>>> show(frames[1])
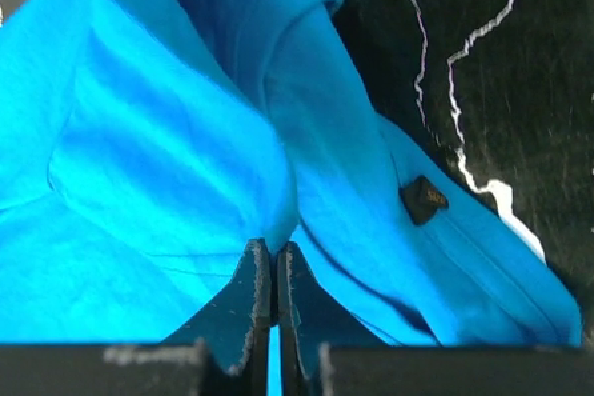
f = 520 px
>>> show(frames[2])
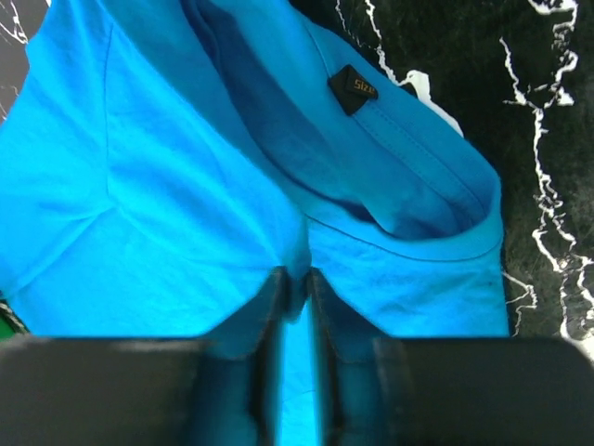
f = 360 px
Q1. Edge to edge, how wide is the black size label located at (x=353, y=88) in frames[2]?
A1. Probably around 0.014 m.

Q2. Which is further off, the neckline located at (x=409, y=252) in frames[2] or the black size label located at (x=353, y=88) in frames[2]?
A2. I think the neckline.

